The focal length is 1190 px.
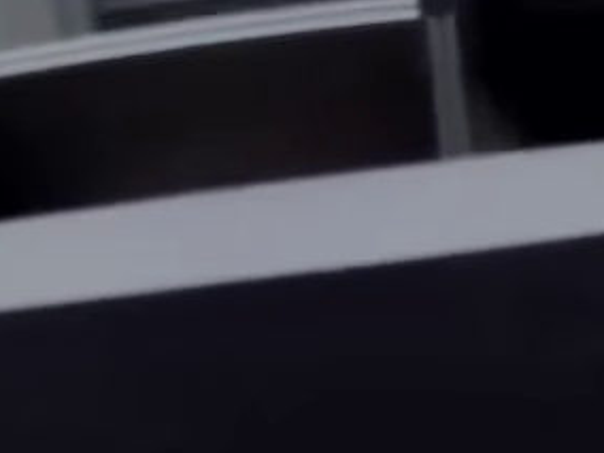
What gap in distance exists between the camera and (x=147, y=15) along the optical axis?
12.316 feet

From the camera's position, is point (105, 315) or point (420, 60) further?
point (420, 60)

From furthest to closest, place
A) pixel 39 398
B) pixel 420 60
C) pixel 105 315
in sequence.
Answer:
pixel 420 60 → pixel 105 315 → pixel 39 398

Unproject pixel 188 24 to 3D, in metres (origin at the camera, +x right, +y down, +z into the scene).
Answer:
(-0.168, -0.299, 1.713)

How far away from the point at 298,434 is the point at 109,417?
0.423 feet

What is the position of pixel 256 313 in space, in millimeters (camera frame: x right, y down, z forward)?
(-33, 63, 850)

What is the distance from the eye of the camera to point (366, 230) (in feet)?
3.278

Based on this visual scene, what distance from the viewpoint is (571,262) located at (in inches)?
33.92

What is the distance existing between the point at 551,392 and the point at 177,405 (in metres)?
0.232

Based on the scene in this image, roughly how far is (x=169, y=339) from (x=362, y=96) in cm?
89.1

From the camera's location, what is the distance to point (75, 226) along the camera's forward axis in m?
1.127

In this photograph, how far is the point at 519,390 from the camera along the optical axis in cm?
69.2

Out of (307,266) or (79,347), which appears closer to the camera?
(79,347)

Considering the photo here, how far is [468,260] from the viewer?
88.8cm

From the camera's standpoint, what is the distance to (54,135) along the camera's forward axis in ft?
5.587

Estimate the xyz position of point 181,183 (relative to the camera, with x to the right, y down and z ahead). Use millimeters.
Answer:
(-175, -62, 1719)

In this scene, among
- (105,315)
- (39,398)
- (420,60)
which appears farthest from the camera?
(420,60)

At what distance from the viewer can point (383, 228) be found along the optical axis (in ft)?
3.282

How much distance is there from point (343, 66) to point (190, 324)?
86.3 centimetres

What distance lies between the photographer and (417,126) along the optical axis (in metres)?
1.674

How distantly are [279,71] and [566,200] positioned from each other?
0.719m

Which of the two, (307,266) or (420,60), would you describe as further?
(420,60)

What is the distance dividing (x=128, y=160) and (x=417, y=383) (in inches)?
41.87
